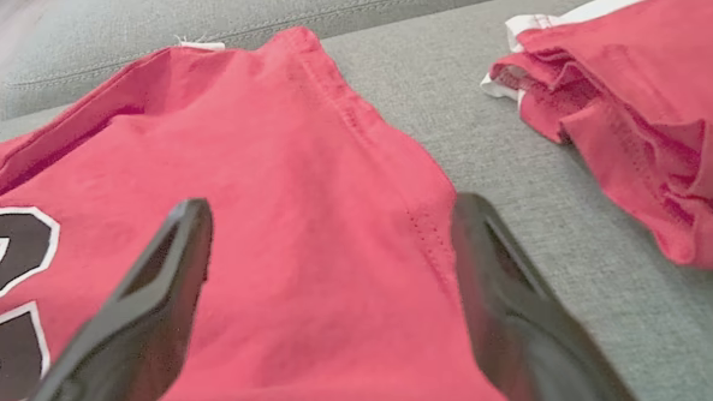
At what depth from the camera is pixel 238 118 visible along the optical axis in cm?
25.7

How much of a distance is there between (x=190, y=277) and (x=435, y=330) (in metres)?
0.085

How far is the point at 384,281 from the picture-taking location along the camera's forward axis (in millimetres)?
172

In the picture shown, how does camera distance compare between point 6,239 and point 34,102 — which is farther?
point 34,102

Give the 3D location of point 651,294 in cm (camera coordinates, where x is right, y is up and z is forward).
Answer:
(8.1, -2.6, 16.9)

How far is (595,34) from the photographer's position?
221 millimetres

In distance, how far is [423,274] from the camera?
17.2 cm

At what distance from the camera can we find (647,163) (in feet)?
0.587

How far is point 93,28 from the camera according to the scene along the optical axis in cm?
54.5

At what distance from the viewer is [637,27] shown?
0.222m

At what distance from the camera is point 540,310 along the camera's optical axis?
81mm

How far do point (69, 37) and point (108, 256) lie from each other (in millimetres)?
436

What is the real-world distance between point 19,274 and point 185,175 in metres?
0.068

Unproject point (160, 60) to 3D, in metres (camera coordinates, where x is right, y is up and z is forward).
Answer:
(-0.104, 0.074, 0.305)

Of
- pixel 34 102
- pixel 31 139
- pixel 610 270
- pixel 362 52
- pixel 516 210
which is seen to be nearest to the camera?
pixel 610 270

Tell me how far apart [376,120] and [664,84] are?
104mm

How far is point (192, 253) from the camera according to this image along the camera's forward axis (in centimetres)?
9.3

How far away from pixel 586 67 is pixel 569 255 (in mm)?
60

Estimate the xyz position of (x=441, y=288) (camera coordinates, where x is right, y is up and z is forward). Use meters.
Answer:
(0.023, -0.024, 0.168)

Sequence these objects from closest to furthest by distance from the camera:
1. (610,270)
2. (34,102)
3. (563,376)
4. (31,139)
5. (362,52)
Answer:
(563,376)
(610,270)
(31,139)
(362,52)
(34,102)

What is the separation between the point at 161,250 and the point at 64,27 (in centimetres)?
56.5

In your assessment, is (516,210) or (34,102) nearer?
(516,210)

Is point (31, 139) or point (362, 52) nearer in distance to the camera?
point (31, 139)
